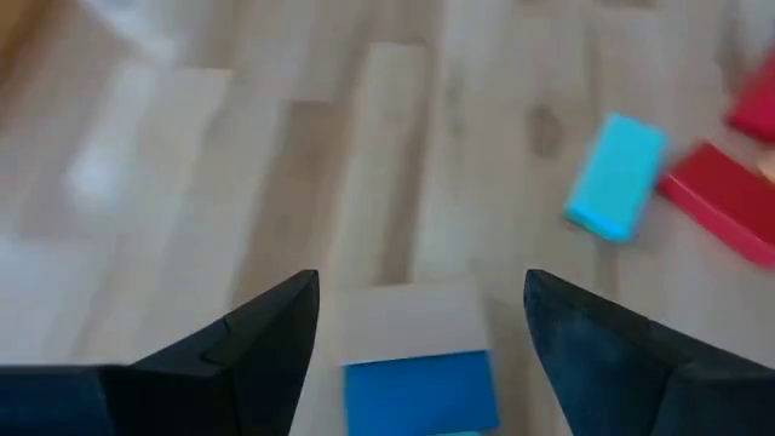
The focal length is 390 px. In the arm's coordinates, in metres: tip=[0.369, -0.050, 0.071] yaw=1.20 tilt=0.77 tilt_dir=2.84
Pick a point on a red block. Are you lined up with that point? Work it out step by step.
Red block: at (724, 195)
Where the gripper would land, going straight down: (424, 328)
Offset right in the picture ≈ 0.142 m
Offset up in the picture ≈ 0.057 m
Picture right, in the arm's axes = (cos(yaw), sin(yaw)) = (cos(1.20), sin(1.20)) = (0.362, 0.932)
Picture up, in the arm's axes = (-sin(yaw), cos(yaw)) = (-0.932, 0.362)
Move = offset right · picture right + offset up · picture up = 0.142 · (0.362, 0.932) + 0.057 · (-0.932, 0.362) = (-0.002, 0.153) m
Target = tip + move = (0.369, -0.050) + (-0.002, 0.153) = (0.367, 0.103) m
Length of the move = √((-0.002)² + 0.153²) = 0.153 m
Lined up (within 0.02 m)? 0.153 ≥ 0.02, so no
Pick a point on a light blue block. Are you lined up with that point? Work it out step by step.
Light blue block: at (618, 179)
Where the gripper would land, going straight down: (424, 328)
Offset right in the picture ≈ 0.096 m
Offset up in the picture ≈ 0.067 m
Picture right, in the arm's axes = (cos(yaw), sin(yaw)) = (cos(1.20), sin(1.20)) = (0.362, 0.932)
Picture up, in the arm's axes = (-sin(yaw), cos(yaw)) = (-0.932, 0.362)
Move = offset right · picture right + offset up · picture up = 0.096 · (0.362, 0.932) + 0.067 · (-0.932, 0.362) = (-0.028, 0.114) m
Target = tip + move = (0.369, -0.050) + (-0.028, 0.114) = (0.341, 0.064) m
Length of the move = √((-0.028)² + 0.114²) = 0.117 m
Lined up (within 0.02 m)? 0.117 ≥ 0.02, so no
